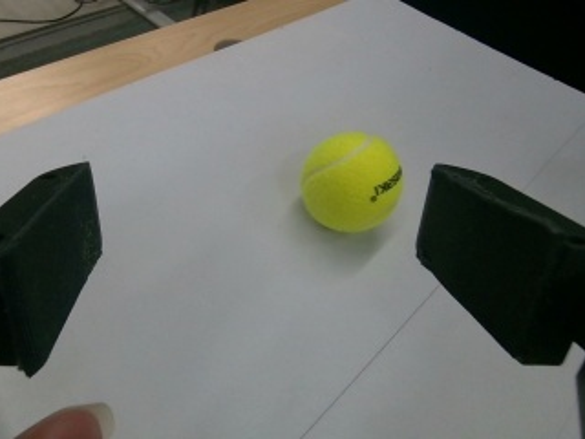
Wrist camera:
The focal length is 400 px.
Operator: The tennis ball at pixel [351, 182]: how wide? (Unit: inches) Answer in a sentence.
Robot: The tennis ball at pixel [351, 182] is roughly 2.5 in across.
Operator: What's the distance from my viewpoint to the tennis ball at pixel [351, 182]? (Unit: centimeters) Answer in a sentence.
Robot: The distance from the camera to the tennis ball at pixel [351, 182] is 24.0 cm.
